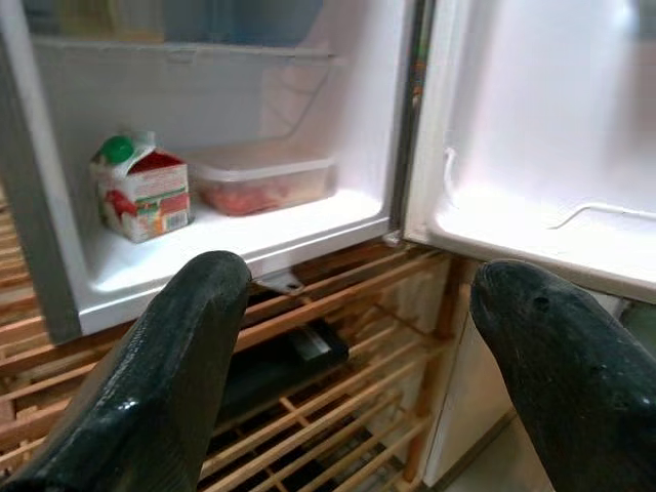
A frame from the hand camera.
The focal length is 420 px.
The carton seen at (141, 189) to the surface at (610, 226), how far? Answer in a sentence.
The straight-line distance between the carton seen at (141, 189) and the surface at (610, 226) is 48.4 cm.

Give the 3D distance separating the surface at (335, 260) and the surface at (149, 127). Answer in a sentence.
The distance of the surface at (335, 260) from the surface at (149, 127) is about 28.2 cm.

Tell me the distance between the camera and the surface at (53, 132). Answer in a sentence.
The range from the camera to the surface at (53, 132) is 29.1 cm.

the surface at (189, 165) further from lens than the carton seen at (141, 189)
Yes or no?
Yes.

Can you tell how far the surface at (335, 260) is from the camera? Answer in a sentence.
Measured from the camera, the surface at (335, 260) is 53.7 cm away.

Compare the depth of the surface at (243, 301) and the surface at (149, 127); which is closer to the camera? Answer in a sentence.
Depth-wise, of the surface at (243, 301) and the surface at (149, 127), the nearer is the surface at (243, 301).

